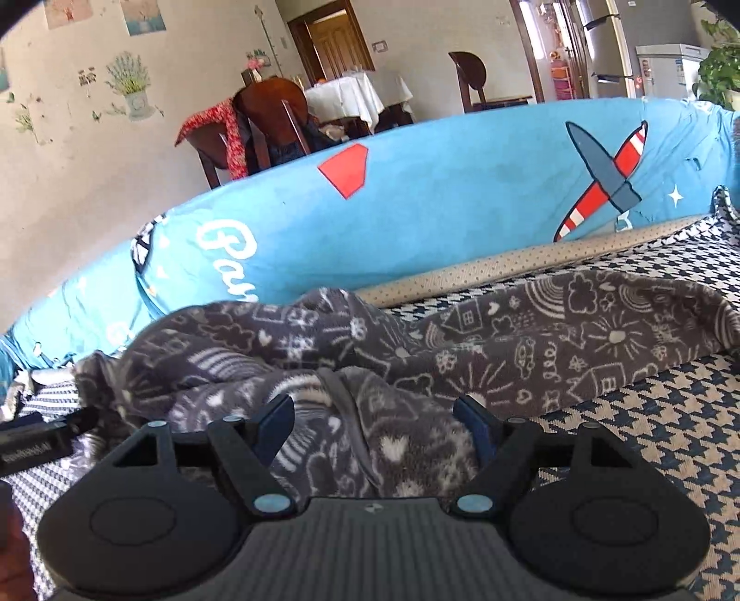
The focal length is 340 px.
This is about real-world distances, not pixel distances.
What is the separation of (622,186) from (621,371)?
24.9cm

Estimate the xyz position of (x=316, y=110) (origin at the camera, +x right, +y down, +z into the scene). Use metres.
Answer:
(-0.291, -1.102, 1.545)

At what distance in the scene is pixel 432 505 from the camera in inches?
2.21

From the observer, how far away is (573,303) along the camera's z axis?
0.817 ft

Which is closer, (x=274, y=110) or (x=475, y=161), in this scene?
(x=475, y=161)

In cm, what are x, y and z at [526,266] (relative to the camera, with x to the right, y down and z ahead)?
(16.2, -5.8, 33.5)

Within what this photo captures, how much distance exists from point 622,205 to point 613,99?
14.2 cm

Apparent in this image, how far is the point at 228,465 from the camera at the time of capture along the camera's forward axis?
0.223 ft

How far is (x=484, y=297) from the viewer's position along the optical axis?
11.36 inches

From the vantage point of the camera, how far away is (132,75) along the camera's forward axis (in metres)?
1.156

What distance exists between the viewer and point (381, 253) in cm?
37.9

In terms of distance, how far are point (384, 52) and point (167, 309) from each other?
3.920 m

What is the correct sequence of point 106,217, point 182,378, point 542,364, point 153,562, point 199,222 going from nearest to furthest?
point 153,562 → point 182,378 → point 542,364 → point 199,222 → point 106,217

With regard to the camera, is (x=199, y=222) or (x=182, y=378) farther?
(x=199, y=222)

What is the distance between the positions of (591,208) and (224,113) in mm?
1486

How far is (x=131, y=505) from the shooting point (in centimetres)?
4.6

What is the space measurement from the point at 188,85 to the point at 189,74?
0.319 ft

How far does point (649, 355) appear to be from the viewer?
197 millimetres

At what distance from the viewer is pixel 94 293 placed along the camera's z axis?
46.0 centimetres

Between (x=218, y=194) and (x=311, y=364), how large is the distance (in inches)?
11.78

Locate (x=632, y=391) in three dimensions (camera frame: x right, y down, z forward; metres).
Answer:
(0.187, 0.050, 0.192)

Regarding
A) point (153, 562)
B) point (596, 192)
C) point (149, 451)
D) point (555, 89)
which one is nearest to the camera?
point (153, 562)
